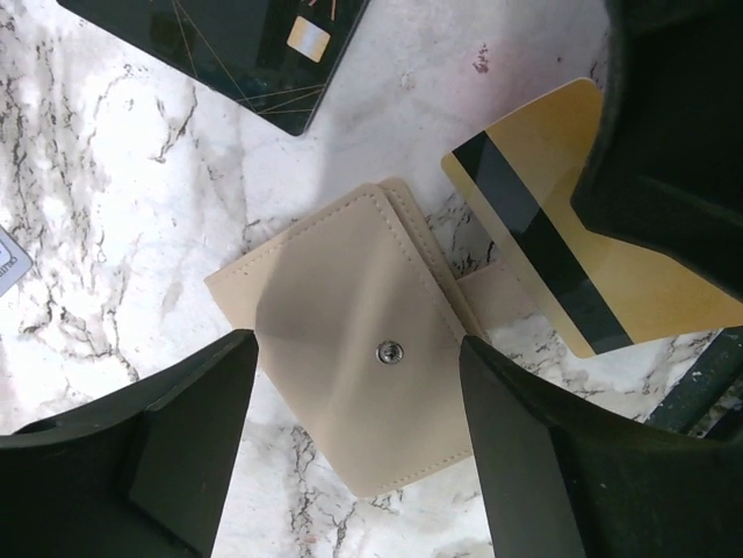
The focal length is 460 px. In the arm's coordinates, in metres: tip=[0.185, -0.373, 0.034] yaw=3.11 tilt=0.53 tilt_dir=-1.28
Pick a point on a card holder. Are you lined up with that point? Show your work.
Card holder: pixel (352, 293)
Spot straight below the gripper: (357, 336)
Offset right in the image ≈ -0.002 m
Offset up in the image ≈ 0.016 m
Image right, in the arm's axes = (cos(yaw), sin(yaw)) = (cos(3.11), sin(3.11)) = (-1.000, 0.032)
Image up, in the arm's axes = (-sin(yaw), cos(yaw)) = (-0.032, -1.000)
Move = offset right × image right + offset up × image up = -0.002 × (-1.000, 0.032) + 0.016 × (-0.032, -1.000) = (0.001, -0.016) m
Goal = tip + move = (0.185, -0.373) + (0.001, -0.016) = (0.186, -0.389) m
Length of the move = √(0.001² + (-0.016)²) = 0.016 m
Lined up (within 0.02 m)? 0.016 < 0.02, so yes
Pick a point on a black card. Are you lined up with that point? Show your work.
Black card: pixel (269, 55)
Spot straight below the gripper: (357, 336)
Offset right in the image ≈ -0.029 m
Offset up in the image ≈ 0.087 m
Image right, in the arm's axes = (cos(yaw), sin(yaw)) = (cos(3.11), sin(3.11)) = (-1.000, 0.032)
Image up, in the arm's axes = (-sin(yaw), cos(yaw)) = (-0.032, -1.000)
Move = offset right × image right + offset up × image up = -0.029 × (-1.000, 0.032) + 0.087 × (-0.032, -1.000) = (0.026, -0.088) m
Goal = tip + move = (0.185, -0.373) + (0.026, -0.088) = (0.211, -0.461) m
Length of the move = √(0.026² + (-0.088)²) = 0.092 m
Lined up (within 0.02 m)? 0.092 ≥ 0.02, so no
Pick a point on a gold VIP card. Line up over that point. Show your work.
Gold VIP card: pixel (610, 293)
Spot straight below the gripper: (357, 336)
Offset right in the image ≈ 0.077 m
Offset up in the image ≈ 0.018 m
Image right, in the arm's axes = (cos(yaw), sin(yaw)) = (cos(3.11), sin(3.11)) = (-1.000, 0.032)
Image up, in the arm's axes = (-sin(yaw), cos(yaw)) = (-0.032, -1.000)
Move = offset right × image right + offset up × image up = 0.077 × (-1.000, 0.032) + 0.018 × (-0.032, -1.000) = (-0.078, -0.016) m
Goal = tip + move = (0.185, -0.373) + (-0.078, -0.016) = (0.107, -0.389) m
Length of the move = √((-0.078)² + (-0.016)²) = 0.080 m
Lined up before the move (within 0.02 m)? 0.080 ≥ 0.02, so no
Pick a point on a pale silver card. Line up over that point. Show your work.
Pale silver card: pixel (14, 260)
Spot straight below the gripper: (357, 336)
Offset right in the image ≈ -0.148 m
Offset up in the image ≈ 0.014 m
Image right, in the arm's axes = (cos(yaw), sin(yaw)) = (cos(3.11), sin(3.11)) = (-1.000, 0.032)
Image up, in the arm's axes = (-sin(yaw), cos(yaw)) = (-0.032, -1.000)
Move = offset right × image right + offset up × image up = -0.148 × (-1.000, 0.032) + 0.014 × (-0.032, -1.000) = (0.148, -0.019) m
Goal = tip + move = (0.185, -0.373) + (0.148, -0.019) = (0.333, -0.392) m
Length of the move = √(0.148² + (-0.019)²) = 0.149 m
Lined up before the move (within 0.02 m)? 0.149 ≥ 0.02, so no
